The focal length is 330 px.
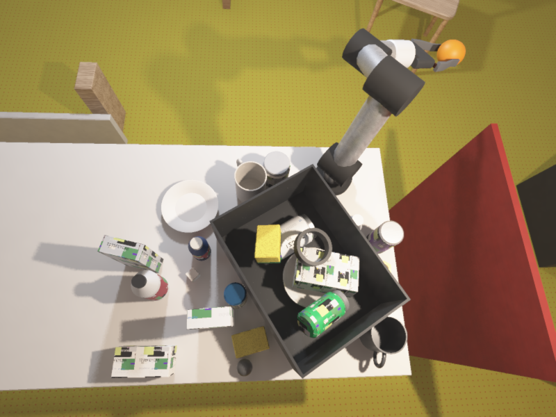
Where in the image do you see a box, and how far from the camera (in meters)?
[131,254], 0.747 meters

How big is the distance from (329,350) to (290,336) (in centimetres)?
14.7

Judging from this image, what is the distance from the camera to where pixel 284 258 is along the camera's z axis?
3.100 ft

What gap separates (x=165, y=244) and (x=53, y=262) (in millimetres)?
293

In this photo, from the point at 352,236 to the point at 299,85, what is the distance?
154.7 centimetres

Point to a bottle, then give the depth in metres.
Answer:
(149, 285), 0.770 metres

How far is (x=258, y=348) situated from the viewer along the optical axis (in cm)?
83.7

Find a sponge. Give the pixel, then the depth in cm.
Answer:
[250, 342], 84.0 cm

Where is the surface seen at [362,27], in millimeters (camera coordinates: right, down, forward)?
(594, -1274, 2357)

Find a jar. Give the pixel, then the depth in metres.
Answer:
(276, 167), 0.931 metres

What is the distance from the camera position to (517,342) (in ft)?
2.920

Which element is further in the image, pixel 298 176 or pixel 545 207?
pixel 545 207

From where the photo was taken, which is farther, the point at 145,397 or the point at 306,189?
the point at 145,397

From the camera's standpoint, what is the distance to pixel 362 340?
2.868ft

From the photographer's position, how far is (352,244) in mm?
891

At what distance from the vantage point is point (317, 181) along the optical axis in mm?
877

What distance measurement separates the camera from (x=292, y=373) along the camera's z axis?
852mm

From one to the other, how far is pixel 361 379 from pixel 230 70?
192.6 centimetres

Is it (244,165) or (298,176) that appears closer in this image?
(298,176)

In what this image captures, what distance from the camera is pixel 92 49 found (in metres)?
2.125

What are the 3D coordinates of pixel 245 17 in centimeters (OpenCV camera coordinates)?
(-22.3, -131.4, 230.7)
